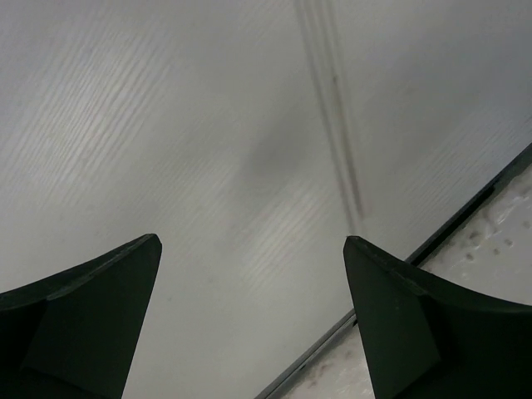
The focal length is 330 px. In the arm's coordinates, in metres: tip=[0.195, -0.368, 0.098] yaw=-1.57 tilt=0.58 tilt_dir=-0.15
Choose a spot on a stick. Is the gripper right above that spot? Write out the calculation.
Stick: pixel (334, 116)
Where the gripper would land: (244, 195)
Offset right in the image ≈ 0.059 m
Offset up in the image ≈ 0.052 m
Image right, in the arm's axes = (cos(yaw), sin(yaw)) = (cos(-1.57), sin(-1.57)) = (0.001, -1.000)
Image up, in the arm's axes = (-sin(yaw), cos(yaw)) = (1.000, 0.001)
Move = offset right * image right + offset up * image up = 0.059 * (0.001, -1.000) + 0.052 * (1.000, 0.001) = (0.052, -0.059) m
New position = tip + move = (0.195, -0.368) + (0.052, -0.059) = (0.247, -0.427) m
Length of the move = sqrt(0.052^2 + (-0.059)^2) = 0.079 m
Lined up (within 0.02 m)? 0.079 >= 0.02, so no
